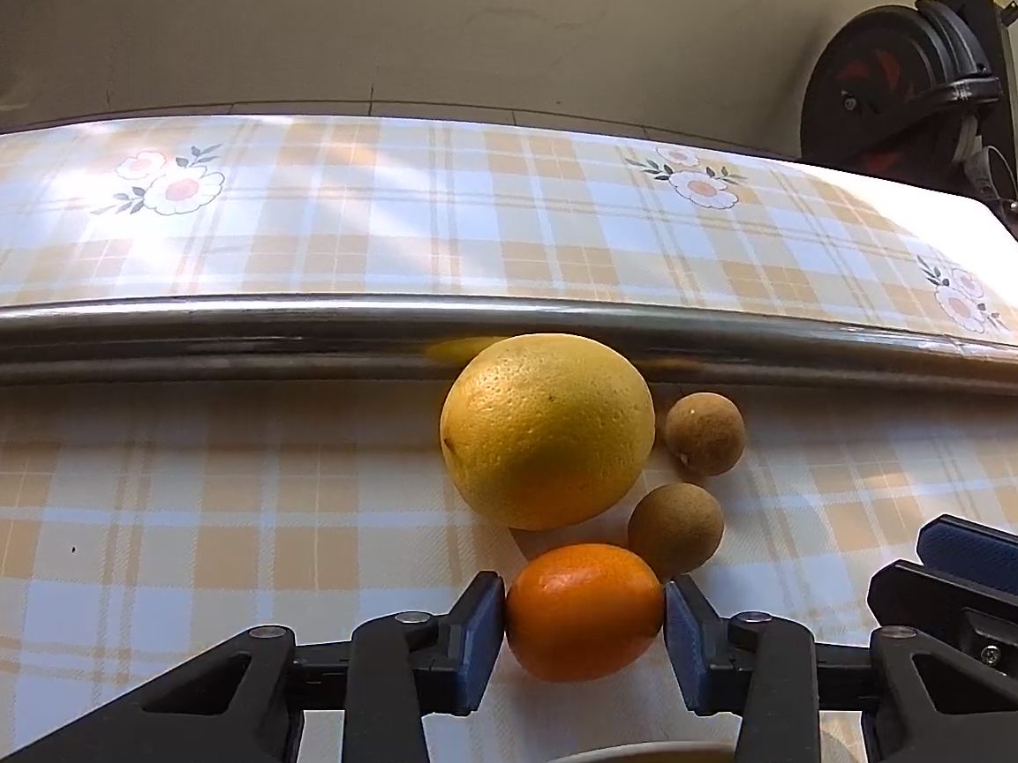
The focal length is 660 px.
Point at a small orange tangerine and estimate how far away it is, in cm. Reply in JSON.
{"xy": [584, 610], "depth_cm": 13.2}
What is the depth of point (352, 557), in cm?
17.9
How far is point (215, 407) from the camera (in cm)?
19.3
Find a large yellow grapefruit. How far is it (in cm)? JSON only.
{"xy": [546, 428], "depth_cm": 16.3}
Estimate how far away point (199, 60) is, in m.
0.991
